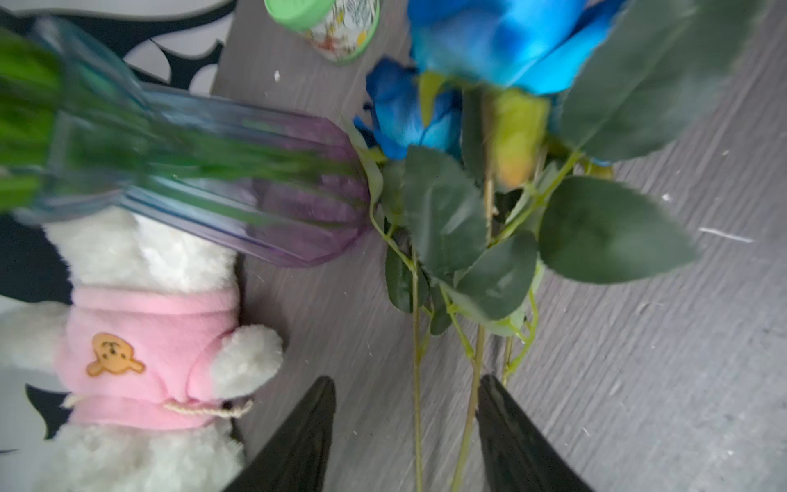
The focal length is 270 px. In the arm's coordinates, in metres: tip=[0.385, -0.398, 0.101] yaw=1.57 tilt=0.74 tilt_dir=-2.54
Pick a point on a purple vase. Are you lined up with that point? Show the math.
Purple vase: pixel (306, 200)
Spot straight below the gripper: (463, 341)
Gap right in the image ≈ -0.065 m
Gap up in the image ≈ 0.076 m
Image right, in the arm's axes = (cos(yaw), sin(yaw)) = (cos(1.57), sin(1.57)) = (0.001, 1.000)
Image up, in the arm's axes = (-sin(yaw), cos(yaw)) = (-1.000, 0.001)
Move = gap right · image right + gap up · image up = -0.065 · (0.001, 1.000) + 0.076 · (-1.000, 0.001) = (-0.076, -0.065) m
New position = tip + move = (0.385, -0.398) + (-0.076, -0.065) = (0.309, -0.463) m
Length of the move = √((-0.076)² + (-0.065)²) = 0.100 m
Lined up (within 0.02 m)? 0.100 ≥ 0.02, so no
